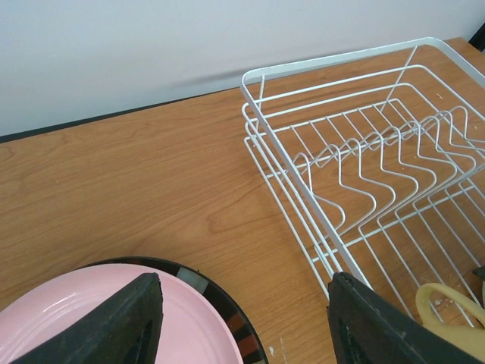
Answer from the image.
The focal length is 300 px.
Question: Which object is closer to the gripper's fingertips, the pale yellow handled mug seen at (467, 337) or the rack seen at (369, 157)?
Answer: pale yellow handled mug

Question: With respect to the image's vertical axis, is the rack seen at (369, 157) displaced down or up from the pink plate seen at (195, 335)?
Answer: up

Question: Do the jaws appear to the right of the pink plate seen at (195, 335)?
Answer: yep

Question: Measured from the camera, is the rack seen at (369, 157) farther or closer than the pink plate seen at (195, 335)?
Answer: farther

